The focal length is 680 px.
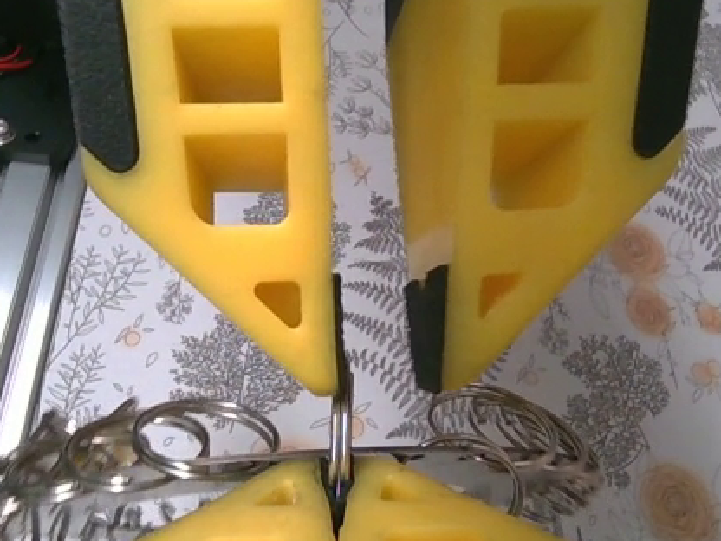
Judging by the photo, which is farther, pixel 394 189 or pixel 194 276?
pixel 394 189

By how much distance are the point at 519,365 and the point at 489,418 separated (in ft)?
0.116

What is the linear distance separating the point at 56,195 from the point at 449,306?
0.325 m

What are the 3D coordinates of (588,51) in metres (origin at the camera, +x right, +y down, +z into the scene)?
(0.025, -0.024, 0.074)

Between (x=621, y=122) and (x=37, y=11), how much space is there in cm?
35.8

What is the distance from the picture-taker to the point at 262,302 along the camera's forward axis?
0.250 feet

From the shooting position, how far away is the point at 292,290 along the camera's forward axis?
78 millimetres

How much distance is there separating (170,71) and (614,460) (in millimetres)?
338

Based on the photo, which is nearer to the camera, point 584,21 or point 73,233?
point 584,21

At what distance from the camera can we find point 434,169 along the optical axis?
0.085 metres

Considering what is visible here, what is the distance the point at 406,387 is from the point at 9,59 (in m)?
0.284

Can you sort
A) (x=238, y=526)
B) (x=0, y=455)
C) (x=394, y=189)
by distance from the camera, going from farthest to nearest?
(x=394, y=189)
(x=0, y=455)
(x=238, y=526)

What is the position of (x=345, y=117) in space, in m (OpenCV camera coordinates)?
(-0.009, -0.095, 0.417)

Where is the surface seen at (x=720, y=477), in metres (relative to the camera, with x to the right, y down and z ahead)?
(0.183, 0.105, 0.358)

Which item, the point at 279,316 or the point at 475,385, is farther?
the point at 475,385

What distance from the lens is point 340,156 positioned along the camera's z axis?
1.318 feet

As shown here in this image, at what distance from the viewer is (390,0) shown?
0.116 meters

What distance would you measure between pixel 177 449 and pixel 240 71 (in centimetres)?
26.1

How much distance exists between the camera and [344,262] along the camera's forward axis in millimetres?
369

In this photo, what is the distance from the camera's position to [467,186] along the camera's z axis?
2.94 inches

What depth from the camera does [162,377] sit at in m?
0.318

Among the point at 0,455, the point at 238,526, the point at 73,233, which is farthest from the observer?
the point at 73,233

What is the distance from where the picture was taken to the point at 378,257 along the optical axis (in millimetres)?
375
